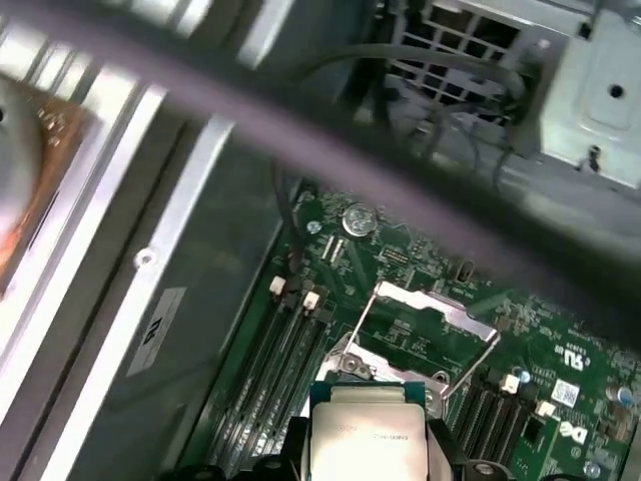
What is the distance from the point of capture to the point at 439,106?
0.26 metres

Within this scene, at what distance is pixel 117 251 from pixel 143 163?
0.02 metres

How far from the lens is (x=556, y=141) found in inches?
6.21

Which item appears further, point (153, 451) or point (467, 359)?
point (467, 359)

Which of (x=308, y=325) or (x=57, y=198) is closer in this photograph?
(x=308, y=325)

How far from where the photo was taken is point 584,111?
158 mm

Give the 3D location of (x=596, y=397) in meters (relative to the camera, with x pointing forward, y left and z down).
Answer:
(0.220, -0.155, 0.085)

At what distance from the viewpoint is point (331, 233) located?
9.45 inches

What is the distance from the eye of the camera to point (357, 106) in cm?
26.7

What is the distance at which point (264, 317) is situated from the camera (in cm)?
23.3

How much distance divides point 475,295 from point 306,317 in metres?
0.10

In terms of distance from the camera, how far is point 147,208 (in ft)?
0.30

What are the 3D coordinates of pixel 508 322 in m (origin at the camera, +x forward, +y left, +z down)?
(0.228, -0.108, 0.044)

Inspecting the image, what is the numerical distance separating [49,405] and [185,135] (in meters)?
0.07

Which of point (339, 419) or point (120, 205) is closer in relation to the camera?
point (120, 205)

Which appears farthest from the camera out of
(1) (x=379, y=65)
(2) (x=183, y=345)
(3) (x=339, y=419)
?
(1) (x=379, y=65)

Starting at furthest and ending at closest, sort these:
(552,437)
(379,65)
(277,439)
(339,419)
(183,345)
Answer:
(379,65) → (277,439) → (552,437) → (183,345) → (339,419)

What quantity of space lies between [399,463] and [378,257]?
0.415 ft

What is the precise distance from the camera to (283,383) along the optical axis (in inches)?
8.96

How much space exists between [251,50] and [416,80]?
0.17m

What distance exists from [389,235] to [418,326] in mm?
55

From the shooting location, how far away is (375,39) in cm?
25.8

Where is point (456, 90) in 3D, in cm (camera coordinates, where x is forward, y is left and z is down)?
(23.3, -8.0, -9.1)
